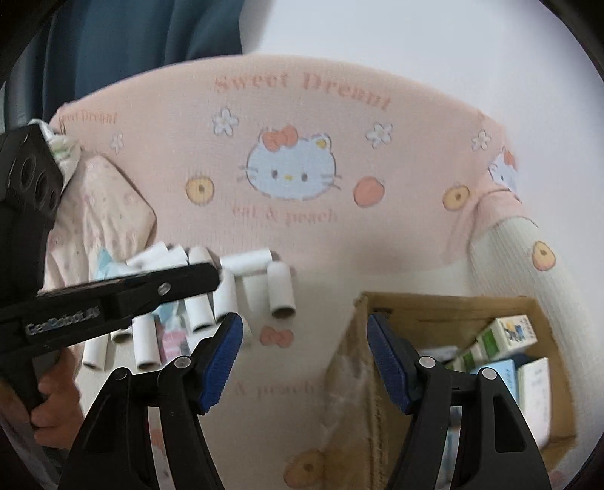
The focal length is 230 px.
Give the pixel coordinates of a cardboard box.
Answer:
(446, 302)

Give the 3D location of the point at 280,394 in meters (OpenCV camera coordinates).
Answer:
(-0.030, 0.200, 0.283)

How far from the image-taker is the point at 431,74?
364 millimetres

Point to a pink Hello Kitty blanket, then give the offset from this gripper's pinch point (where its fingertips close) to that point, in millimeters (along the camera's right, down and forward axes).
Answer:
(302, 211), offset (1, -125, 362)

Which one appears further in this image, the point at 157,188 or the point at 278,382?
the point at 157,188

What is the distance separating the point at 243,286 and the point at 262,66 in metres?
0.433

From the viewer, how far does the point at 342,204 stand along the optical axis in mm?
493

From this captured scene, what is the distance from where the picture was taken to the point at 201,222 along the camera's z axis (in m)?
0.464

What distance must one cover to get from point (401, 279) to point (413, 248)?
0.101m

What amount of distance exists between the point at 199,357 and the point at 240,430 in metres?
0.253

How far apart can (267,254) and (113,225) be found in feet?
1.197

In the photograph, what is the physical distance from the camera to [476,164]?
400 millimetres

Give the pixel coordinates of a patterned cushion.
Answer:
(102, 211)

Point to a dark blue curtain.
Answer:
[144,42]

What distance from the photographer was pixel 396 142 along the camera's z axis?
43.3 centimetres

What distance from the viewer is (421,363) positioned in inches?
2.81

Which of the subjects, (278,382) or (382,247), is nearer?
(278,382)

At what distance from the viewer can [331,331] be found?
373 millimetres

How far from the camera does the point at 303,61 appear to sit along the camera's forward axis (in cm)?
33.8

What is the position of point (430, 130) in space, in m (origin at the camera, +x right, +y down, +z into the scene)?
(0.291, -0.278, 0.414)

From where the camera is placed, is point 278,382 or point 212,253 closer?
point 278,382
